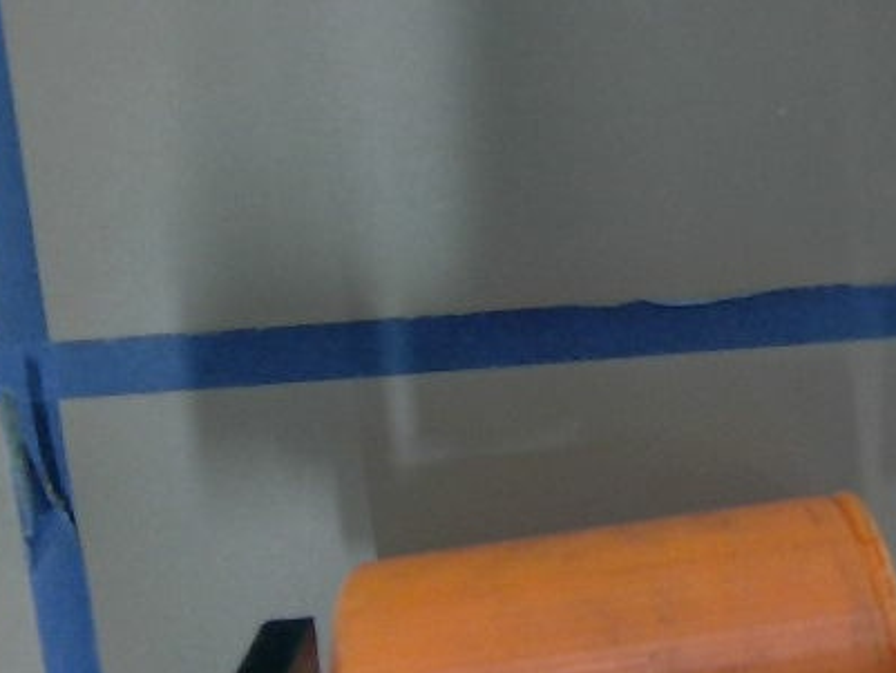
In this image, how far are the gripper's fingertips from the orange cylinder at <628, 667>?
1.6 cm
